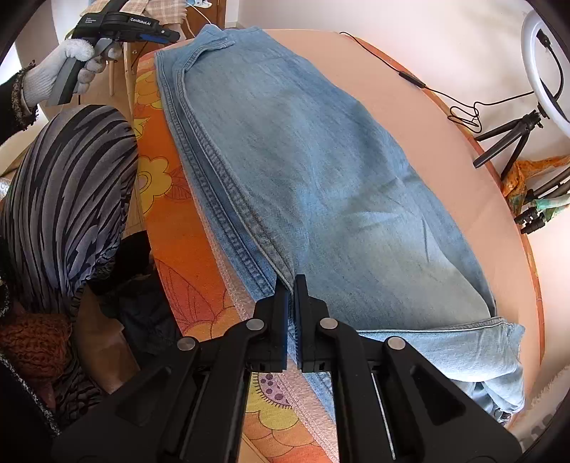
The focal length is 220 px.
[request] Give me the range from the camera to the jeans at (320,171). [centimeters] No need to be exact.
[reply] 20 centimeters
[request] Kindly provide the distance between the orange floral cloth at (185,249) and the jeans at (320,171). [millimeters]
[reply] 135 millimeters
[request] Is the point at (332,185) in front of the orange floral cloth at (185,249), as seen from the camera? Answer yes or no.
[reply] No
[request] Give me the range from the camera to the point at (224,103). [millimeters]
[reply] 219 millimeters
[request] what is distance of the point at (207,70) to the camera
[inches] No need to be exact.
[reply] 10 inches
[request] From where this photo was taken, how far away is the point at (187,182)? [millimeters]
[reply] 180 millimeters
